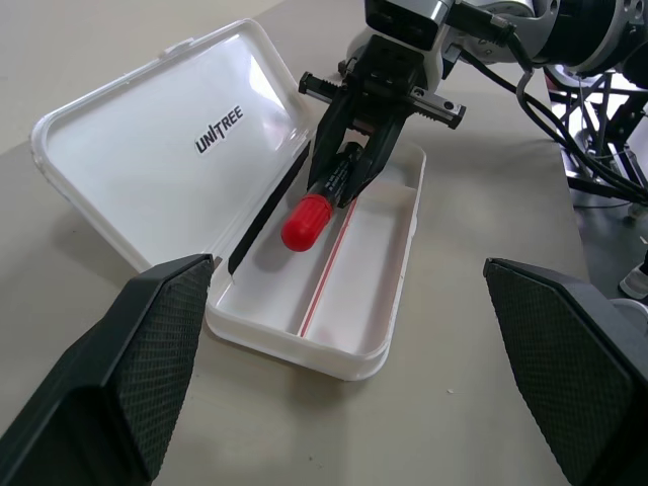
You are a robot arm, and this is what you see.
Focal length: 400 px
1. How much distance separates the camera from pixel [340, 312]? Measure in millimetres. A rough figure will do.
Around 194 millimeters.
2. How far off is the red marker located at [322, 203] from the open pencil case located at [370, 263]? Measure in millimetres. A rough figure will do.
Around 42 millimeters.
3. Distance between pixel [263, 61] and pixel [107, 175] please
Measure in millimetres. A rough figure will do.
Around 157 millimeters.
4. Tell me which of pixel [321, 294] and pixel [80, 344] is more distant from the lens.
Pixel [321, 294].
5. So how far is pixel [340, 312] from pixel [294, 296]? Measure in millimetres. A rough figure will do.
Around 25 millimeters.
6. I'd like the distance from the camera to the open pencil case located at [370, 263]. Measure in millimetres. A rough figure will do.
Around 219 millimeters.
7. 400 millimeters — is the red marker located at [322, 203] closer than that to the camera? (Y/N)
Y.
